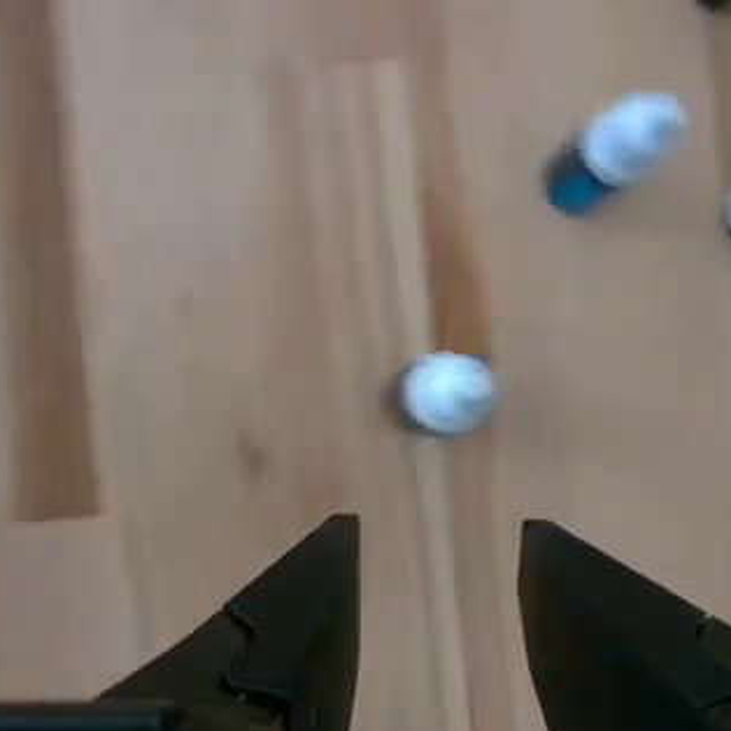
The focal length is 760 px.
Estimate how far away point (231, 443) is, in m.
0.194
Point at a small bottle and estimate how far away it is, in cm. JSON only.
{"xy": [620, 150], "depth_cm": 17.8}
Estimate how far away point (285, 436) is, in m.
0.197
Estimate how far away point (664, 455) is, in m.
0.223
